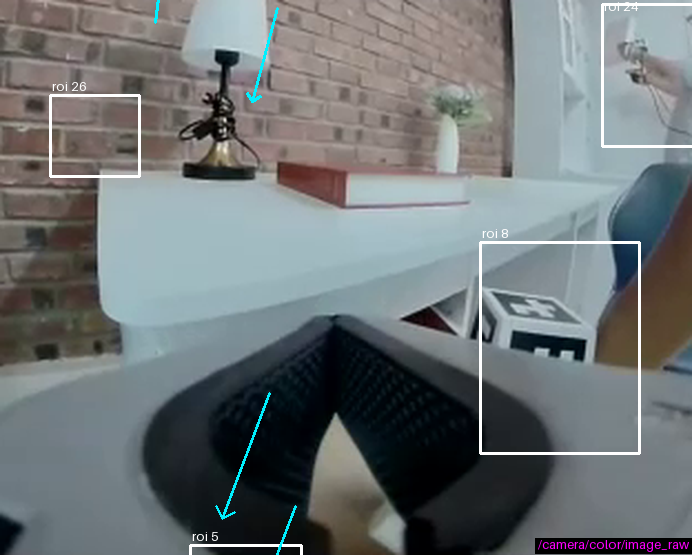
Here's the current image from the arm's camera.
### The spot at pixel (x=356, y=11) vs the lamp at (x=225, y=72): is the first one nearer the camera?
No.

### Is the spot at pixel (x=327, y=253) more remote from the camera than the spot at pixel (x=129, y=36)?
No.

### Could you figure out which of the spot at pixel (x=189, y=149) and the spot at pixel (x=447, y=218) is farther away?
The spot at pixel (x=189, y=149) is deeper.

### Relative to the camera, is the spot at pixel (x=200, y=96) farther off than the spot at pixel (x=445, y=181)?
Yes.

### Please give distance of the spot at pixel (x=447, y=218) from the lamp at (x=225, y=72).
It comes to 47.1cm.

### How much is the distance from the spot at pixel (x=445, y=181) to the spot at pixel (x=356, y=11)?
My estimate is 80.4cm.

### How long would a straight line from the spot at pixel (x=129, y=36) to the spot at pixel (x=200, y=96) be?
20.0cm or so.

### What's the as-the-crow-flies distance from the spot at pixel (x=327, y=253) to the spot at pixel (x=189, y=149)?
They're about 60.7cm apart.

